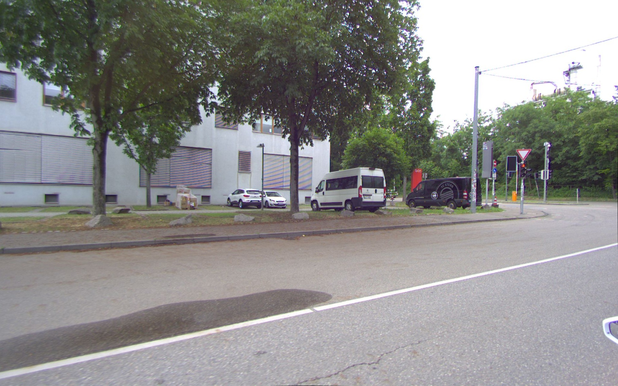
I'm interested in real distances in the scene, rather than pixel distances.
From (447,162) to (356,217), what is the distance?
45386 millimetres

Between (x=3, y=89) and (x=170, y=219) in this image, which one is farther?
(x=3, y=89)

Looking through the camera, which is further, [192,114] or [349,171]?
[349,171]

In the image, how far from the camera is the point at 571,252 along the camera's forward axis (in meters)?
7.71

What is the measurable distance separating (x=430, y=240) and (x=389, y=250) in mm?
2549

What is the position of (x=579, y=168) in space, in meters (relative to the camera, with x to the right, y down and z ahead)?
(32.14, -3.11, 38.01)

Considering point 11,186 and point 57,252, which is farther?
point 11,186

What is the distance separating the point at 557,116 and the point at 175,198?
45149 mm

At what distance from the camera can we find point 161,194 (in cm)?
2676

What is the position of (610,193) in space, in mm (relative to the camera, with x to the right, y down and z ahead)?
(33730, -167, 35694)

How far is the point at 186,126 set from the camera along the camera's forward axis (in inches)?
944

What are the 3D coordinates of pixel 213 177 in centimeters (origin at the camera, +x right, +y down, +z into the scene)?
(-886, -154, 2884)

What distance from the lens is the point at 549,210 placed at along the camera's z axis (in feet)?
72.8

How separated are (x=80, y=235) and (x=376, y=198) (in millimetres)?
13722

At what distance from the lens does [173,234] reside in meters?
8.96

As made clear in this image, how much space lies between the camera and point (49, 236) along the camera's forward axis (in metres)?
7.91

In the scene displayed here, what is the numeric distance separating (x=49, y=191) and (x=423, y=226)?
25.4 meters

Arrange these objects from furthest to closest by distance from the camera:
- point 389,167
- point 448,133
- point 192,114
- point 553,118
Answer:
1. point 448,133
2. point 553,118
3. point 389,167
4. point 192,114

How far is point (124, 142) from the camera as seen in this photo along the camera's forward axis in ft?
82.2

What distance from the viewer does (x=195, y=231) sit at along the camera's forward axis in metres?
9.67

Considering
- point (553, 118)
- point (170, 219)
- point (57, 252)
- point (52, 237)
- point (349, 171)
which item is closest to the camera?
point (57, 252)

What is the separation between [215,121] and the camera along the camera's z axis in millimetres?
28931

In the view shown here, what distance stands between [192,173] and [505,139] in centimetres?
3974
